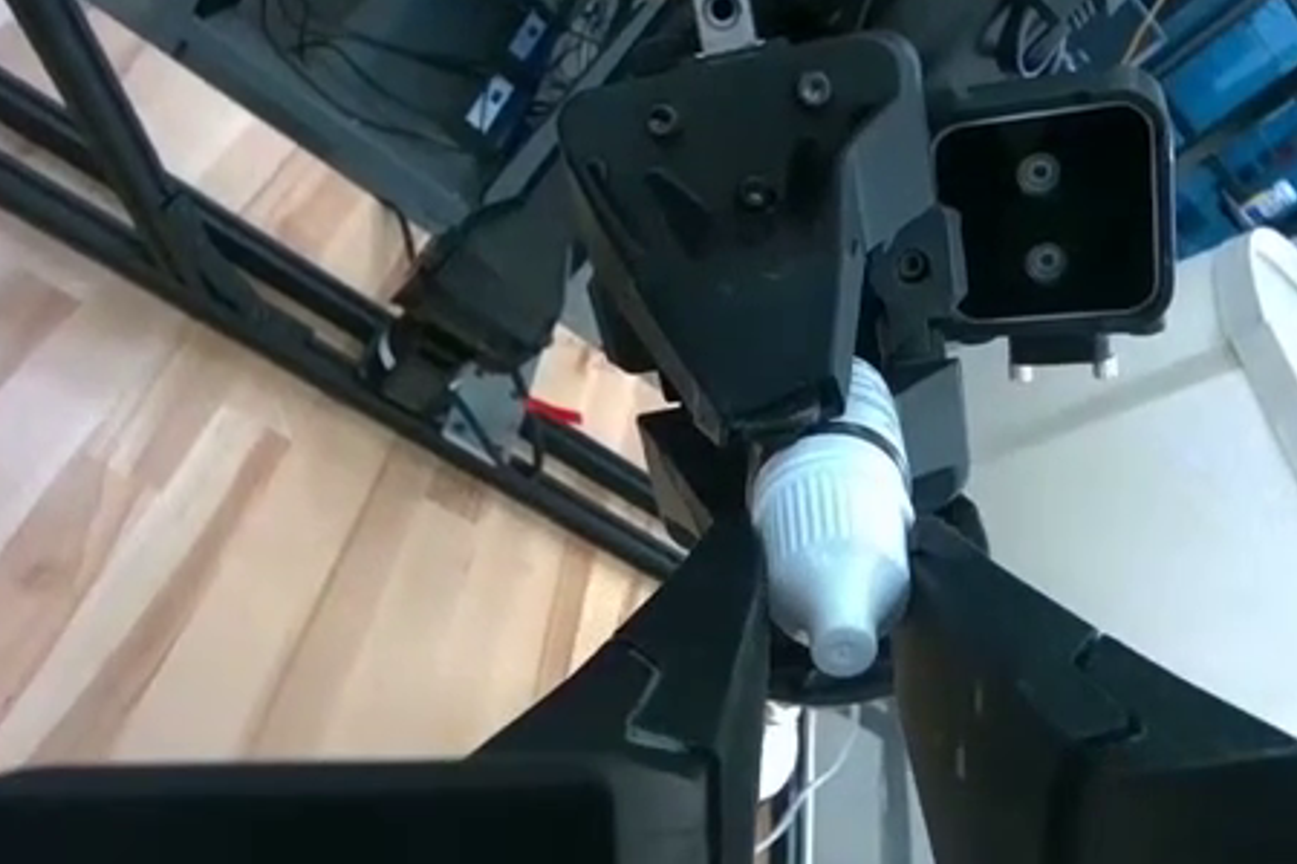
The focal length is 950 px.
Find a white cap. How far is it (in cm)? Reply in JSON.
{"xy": [833, 536], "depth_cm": 9.8}
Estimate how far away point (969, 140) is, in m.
0.18
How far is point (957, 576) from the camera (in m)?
0.09
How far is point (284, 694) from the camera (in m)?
0.49
